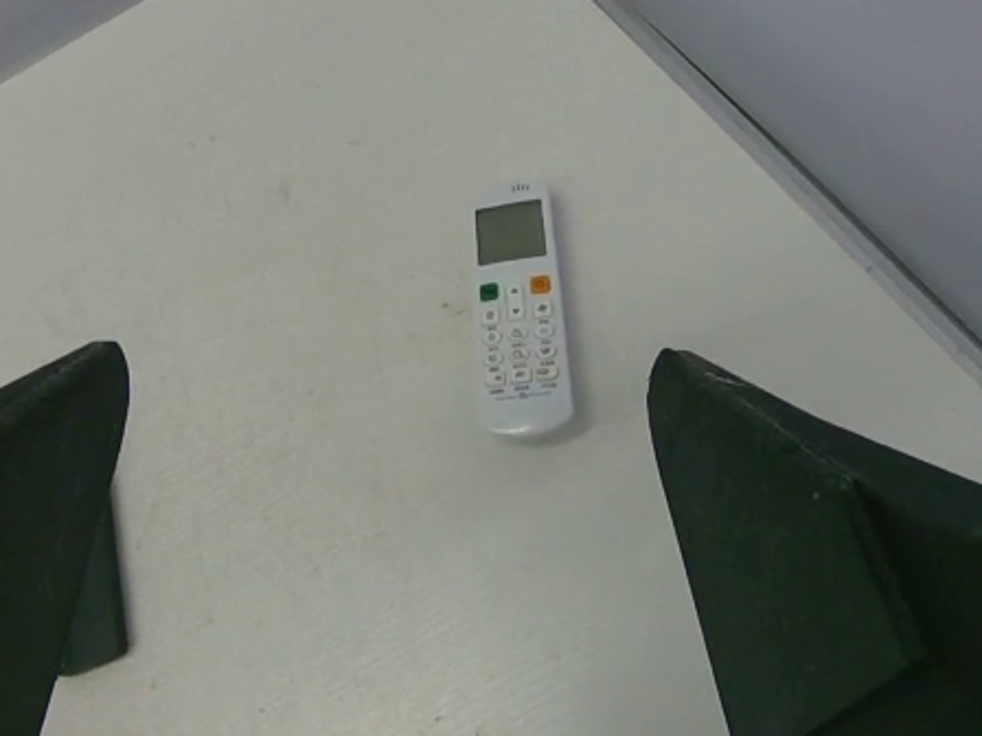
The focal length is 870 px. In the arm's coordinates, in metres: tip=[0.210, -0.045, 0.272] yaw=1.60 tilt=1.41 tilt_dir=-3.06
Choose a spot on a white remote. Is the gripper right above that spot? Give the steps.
White remote: pixel (516, 309)
Spot straight below the gripper: (561, 605)
Gap right in the image ≈ -0.009 m
Gap up in the image ≈ 0.137 m
Image right, in the arm's axes = (cos(yaw), sin(yaw)) = (cos(1.60), sin(1.60)) = (-0.029, 1.000)
Image up, in the arm's axes = (-sin(yaw), cos(yaw)) = (-1.000, -0.029)
Move = gap right * image right + gap up * image up = -0.009 * (-0.029, 1.000) + 0.137 * (-1.000, -0.029) = (-0.137, -0.013) m
New position = tip + move = (0.210, -0.045) + (-0.137, -0.013) = (0.073, -0.058) m
Distance to move = sqrt((-0.137)^2 + (-0.013)^2) = 0.138 m
Lined up (within 0.02 m)? 0.138 >= 0.02, so no
